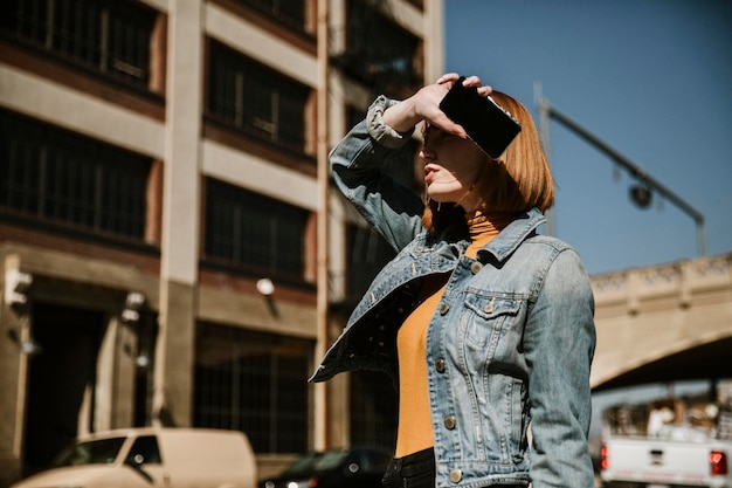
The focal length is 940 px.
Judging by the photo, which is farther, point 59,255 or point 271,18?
point 271,18

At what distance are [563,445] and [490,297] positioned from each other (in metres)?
0.42

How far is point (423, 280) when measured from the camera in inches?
109

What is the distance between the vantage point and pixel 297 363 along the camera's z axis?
1019 inches

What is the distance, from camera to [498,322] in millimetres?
2371

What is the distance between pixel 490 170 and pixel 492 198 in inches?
3.1

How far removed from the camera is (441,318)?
2486 mm

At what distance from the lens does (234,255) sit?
24203 mm

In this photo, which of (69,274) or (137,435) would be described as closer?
(137,435)

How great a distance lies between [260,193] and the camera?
25.1 m

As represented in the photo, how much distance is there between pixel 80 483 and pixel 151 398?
301 inches

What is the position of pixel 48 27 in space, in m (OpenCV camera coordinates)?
(-6.74, -4.59, 20.05)

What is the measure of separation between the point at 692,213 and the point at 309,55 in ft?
39.7

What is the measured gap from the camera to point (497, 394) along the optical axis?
2348 millimetres

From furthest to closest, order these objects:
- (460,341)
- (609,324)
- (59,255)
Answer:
(609,324) → (59,255) → (460,341)

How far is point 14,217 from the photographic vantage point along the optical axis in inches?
731

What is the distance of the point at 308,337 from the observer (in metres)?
26.2

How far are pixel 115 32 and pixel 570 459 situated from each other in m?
21.1

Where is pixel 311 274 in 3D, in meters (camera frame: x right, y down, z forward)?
(-1.54, 0.86, 26.70)

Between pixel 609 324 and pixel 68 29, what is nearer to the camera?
pixel 68 29

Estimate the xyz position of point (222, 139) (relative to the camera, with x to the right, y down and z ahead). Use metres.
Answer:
(-3.65, -2.65, 24.08)

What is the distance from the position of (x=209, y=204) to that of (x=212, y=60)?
3.87 metres

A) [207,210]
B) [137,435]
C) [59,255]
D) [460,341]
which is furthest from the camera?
[207,210]
